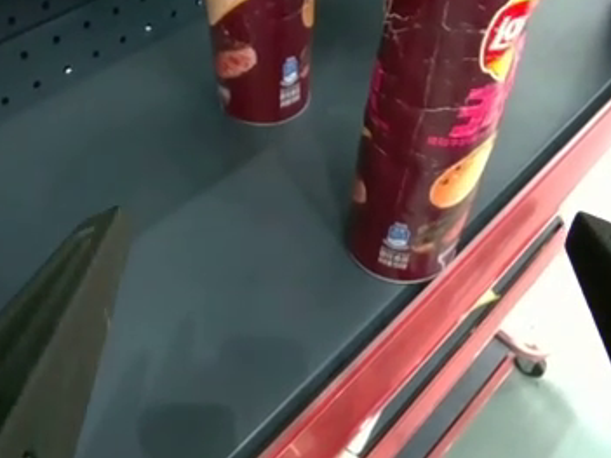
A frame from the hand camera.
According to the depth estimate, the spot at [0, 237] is 34 centimetres from the camera.
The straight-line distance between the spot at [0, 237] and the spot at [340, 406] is 22 centimetres.
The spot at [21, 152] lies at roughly 38 centimetres from the camera.
